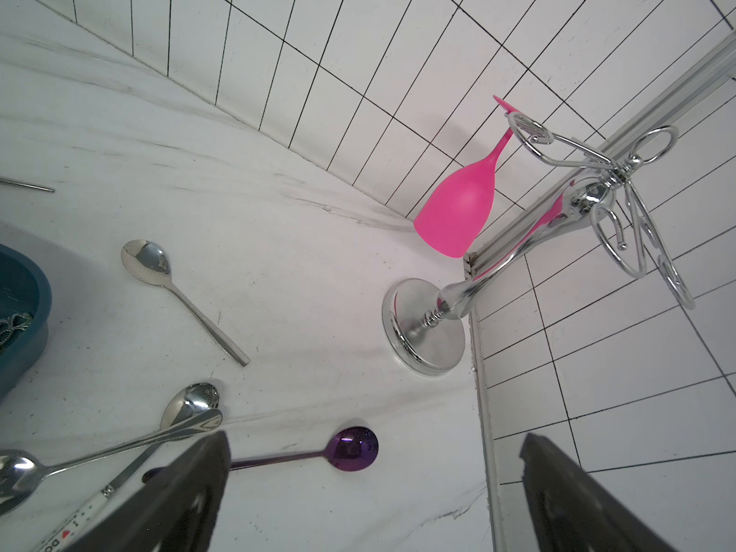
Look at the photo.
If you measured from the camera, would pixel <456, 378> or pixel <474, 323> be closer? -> pixel <456, 378>
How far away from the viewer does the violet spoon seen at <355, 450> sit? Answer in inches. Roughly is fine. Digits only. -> 13
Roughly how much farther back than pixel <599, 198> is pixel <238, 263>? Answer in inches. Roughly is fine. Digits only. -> 4
